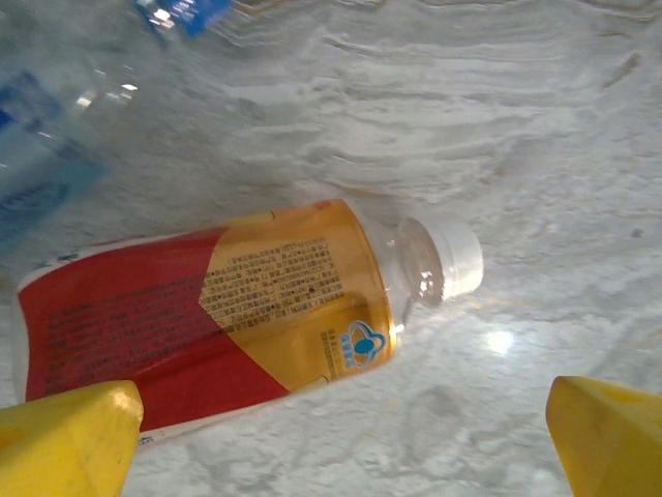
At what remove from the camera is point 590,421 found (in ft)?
0.257

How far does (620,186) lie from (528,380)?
101 millimetres

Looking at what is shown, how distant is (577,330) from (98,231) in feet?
0.698

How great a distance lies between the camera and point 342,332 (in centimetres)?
11.7

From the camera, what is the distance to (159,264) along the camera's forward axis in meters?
0.107

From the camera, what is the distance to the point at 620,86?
0.184 meters

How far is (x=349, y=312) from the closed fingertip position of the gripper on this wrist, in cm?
3.0

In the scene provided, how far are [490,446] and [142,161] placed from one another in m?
0.195

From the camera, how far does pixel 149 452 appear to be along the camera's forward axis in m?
0.158

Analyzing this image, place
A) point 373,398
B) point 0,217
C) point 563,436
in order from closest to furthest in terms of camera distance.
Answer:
point 563,436 → point 0,217 → point 373,398

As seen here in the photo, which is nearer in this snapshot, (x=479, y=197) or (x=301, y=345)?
(x=301, y=345)

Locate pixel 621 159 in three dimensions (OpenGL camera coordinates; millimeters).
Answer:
(134, 42, -188)

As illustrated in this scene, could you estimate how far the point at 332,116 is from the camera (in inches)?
6.28

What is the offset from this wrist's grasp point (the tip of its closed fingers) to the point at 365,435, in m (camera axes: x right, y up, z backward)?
(0.012, -0.046, -0.083)

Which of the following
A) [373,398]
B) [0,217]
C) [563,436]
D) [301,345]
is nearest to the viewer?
[563,436]

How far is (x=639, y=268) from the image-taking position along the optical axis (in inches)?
7.76

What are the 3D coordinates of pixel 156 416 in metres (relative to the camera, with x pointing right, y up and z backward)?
(-0.046, -0.043, -0.104)

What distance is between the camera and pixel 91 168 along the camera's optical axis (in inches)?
5.65

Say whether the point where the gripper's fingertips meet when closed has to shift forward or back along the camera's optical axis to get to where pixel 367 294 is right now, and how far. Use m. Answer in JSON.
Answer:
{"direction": "forward", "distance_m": 0.027}

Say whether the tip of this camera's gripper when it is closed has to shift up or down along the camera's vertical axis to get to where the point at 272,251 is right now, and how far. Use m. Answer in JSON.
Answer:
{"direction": "up", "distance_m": 0.034}

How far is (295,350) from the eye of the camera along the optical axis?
0.371 ft

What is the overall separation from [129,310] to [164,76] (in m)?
0.089

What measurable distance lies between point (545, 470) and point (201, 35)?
0.808 ft

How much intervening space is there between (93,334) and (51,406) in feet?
0.084

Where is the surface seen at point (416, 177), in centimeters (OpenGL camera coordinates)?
(3.3, 3.0, -16.9)

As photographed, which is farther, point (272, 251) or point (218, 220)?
point (218, 220)
